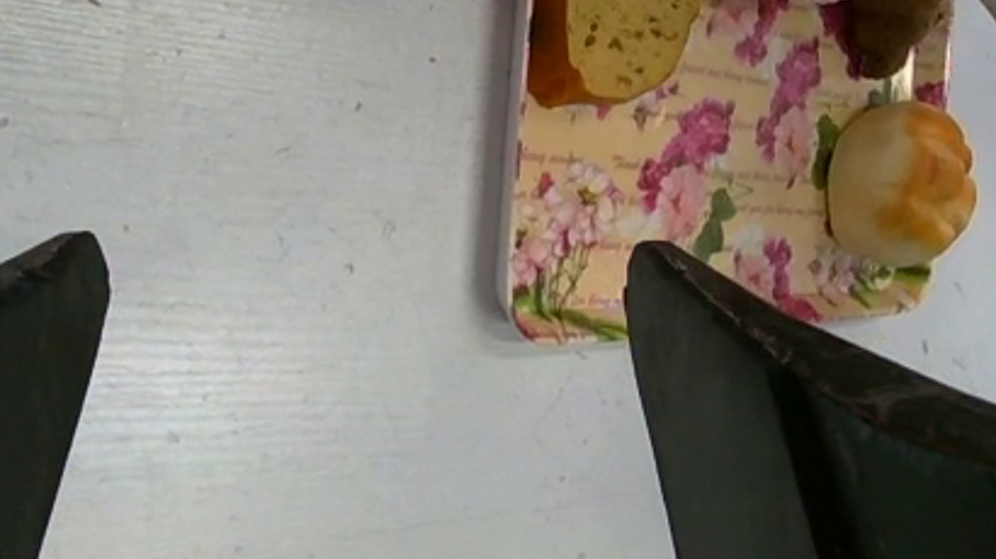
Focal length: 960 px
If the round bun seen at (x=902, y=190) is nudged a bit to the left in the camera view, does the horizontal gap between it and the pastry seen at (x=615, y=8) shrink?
yes
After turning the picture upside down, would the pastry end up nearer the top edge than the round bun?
no
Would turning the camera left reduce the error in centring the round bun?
no
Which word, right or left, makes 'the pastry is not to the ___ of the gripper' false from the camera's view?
right
